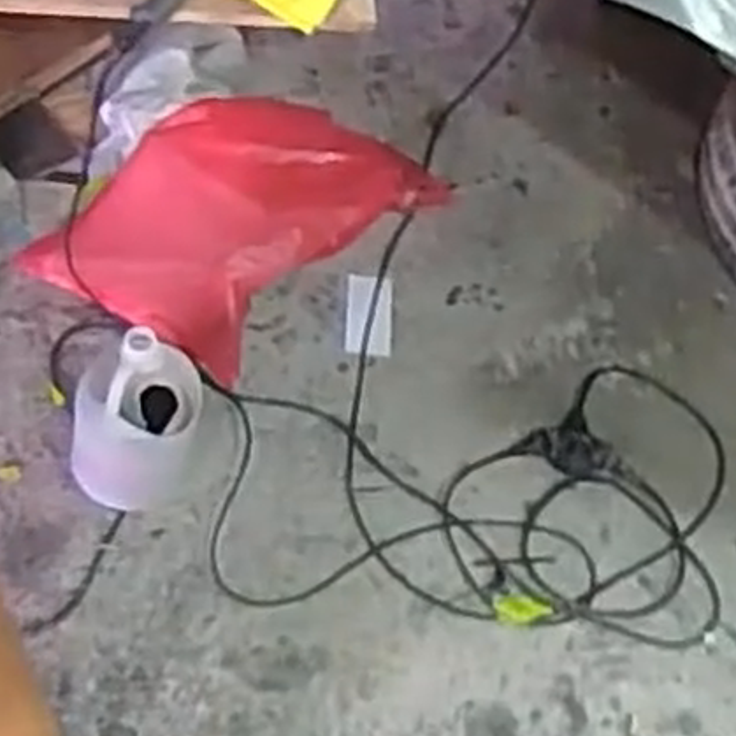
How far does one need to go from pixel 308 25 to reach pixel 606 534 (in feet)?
2.489

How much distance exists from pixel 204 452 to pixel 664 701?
0.636 metres

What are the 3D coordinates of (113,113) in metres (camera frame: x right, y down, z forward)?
(-0.396, -0.396, 1.969)

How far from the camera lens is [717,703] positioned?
5.351 ft

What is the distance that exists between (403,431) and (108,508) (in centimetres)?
41.1

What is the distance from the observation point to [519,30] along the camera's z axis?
222.9cm

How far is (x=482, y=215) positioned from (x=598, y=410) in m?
0.365

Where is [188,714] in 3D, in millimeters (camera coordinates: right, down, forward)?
(-209, 398, 1533)

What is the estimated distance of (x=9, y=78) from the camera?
1.984 m

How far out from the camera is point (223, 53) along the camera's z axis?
2107mm

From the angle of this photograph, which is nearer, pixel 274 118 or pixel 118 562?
pixel 118 562

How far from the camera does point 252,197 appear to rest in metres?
1.836

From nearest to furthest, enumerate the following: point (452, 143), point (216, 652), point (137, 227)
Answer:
point (216, 652)
point (137, 227)
point (452, 143)

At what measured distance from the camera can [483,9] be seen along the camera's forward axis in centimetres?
228.8

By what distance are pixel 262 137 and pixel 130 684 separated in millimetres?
797

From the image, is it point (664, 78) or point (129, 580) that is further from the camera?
point (664, 78)

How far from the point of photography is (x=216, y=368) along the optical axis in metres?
1.777

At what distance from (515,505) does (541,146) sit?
0.646 m

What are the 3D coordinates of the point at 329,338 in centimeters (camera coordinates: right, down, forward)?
(-5.5, -4.3, 185.0)

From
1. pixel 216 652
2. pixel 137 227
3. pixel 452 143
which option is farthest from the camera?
pixel 452 143

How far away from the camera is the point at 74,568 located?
1615mm

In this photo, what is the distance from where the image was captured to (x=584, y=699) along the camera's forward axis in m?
1.616

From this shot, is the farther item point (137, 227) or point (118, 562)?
point (137, 227)
